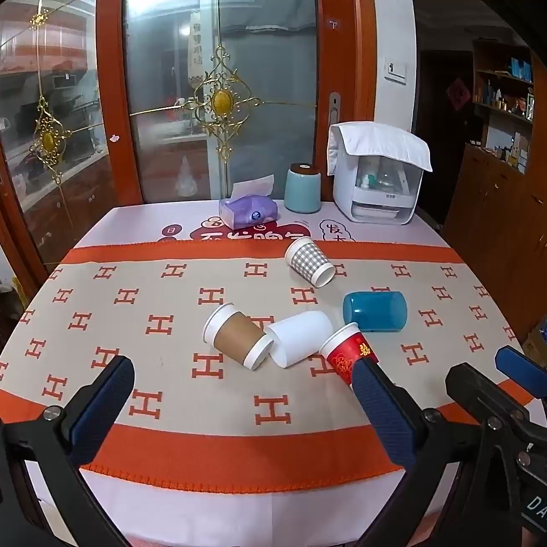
Hit the blue plastic cup at (375, 311) from its right side, as seen in the image: would it move toward the picture's middle? yes
Moving straight from the camera at a steady speed, which of the light blue canister or the blue plastic cup at (375, 311) would be reached later? the light blue canister
Which side of the image centre has room free of the blue plastic cup at (375, 311), left or right? left
Splitting the image with a vertical line between the brown paper cup at (239, 336) and the red paper cup at (344, 351), is the brown paper cup at (239, 336) in the left or right part? left
If depth is the z coordinate along the optical axis, pointing away from the lens, is the depth of the purple tissue pack lower than that of the blue plastic cup at (375, 311)? no
